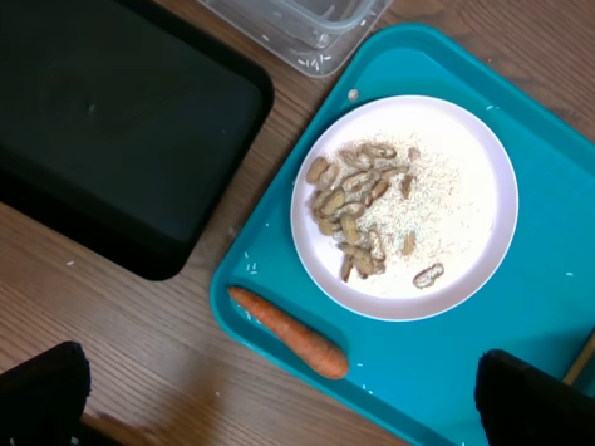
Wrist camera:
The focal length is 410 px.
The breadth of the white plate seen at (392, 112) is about 18.8 centimetres.
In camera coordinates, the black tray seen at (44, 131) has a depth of 33.8 centimetres.
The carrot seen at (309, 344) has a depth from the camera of 35.0 centimetres.
